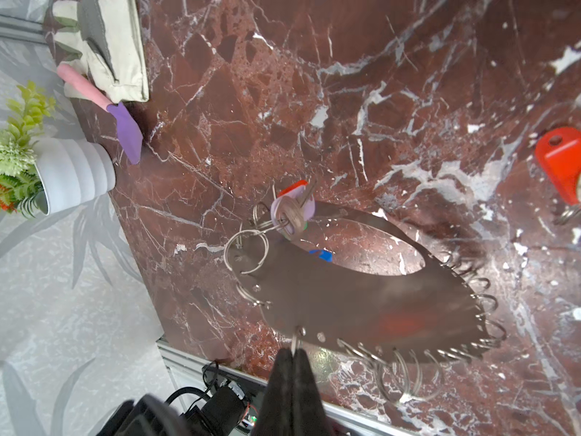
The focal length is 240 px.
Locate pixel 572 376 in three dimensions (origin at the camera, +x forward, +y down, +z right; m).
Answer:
(0.181, 0.108, 0.207)

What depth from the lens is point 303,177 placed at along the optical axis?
0.259 meters

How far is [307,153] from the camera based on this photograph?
0.814 feet

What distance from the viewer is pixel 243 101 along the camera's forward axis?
0.273m

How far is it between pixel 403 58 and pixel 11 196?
0.577 m

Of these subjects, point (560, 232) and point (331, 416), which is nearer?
point (560, 232)

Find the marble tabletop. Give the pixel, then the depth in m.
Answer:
(364,75), 0.200 m

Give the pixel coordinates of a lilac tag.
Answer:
[308,209]

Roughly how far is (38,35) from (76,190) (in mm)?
370

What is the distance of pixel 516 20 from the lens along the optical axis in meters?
0.147

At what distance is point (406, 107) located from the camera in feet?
0.625

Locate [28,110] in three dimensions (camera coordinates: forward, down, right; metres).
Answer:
(0.364, -0.151, -0.391)

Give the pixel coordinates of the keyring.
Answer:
(364, 302)

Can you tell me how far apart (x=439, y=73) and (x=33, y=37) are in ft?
2.607

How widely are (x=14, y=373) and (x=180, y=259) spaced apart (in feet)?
1.261

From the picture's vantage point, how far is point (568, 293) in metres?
0.170

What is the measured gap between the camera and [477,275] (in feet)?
0.644

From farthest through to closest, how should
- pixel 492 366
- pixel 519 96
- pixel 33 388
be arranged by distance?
pixel 33 388, pixel 492 366, pixel 519 96

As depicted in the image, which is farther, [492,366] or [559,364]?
[492,366]

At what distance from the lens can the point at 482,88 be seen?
16.4 cm

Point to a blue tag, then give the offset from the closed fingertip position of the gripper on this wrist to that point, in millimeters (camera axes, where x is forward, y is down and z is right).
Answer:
(322, 255), offset (181, -11, 37)
